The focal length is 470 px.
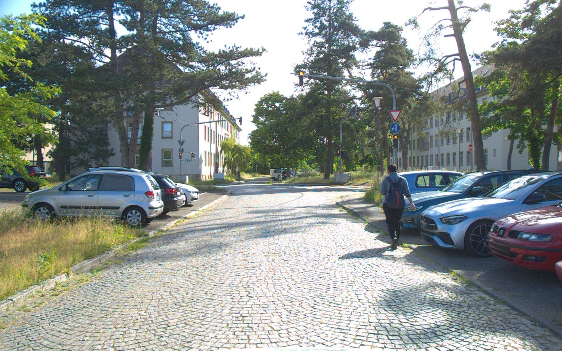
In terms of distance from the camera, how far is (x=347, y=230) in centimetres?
1228

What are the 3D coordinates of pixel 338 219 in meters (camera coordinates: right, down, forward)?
(1.67, 1.42, 14.93)

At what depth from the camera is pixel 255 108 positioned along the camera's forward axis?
74.0 metres

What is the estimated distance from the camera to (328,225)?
13187mm

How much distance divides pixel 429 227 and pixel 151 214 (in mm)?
7654

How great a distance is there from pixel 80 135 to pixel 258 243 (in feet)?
191

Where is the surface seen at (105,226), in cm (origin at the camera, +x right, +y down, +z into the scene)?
(-397, 114, 1043)

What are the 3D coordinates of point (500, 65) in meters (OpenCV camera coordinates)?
(6.84, -3.24, 15.08)

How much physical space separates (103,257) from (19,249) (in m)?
1.41

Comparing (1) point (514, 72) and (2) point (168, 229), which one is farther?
(1) point (514, 72)

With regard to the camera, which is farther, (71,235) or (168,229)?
(168,229)

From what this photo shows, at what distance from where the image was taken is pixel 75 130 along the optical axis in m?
54.1

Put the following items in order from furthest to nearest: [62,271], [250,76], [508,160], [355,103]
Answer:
[508,160], [355,103], [250,76], [62,271]

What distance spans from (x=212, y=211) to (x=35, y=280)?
40.1 feet

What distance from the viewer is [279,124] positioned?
69.0 m

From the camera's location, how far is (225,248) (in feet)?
31.0

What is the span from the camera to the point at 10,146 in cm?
1295

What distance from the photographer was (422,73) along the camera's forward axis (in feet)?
104

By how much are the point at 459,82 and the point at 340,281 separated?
27.4m

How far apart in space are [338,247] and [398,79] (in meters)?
44.6

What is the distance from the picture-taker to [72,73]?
3027cm

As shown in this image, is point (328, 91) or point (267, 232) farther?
point (328, 91)

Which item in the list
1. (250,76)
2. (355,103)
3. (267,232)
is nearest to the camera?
(267,232)
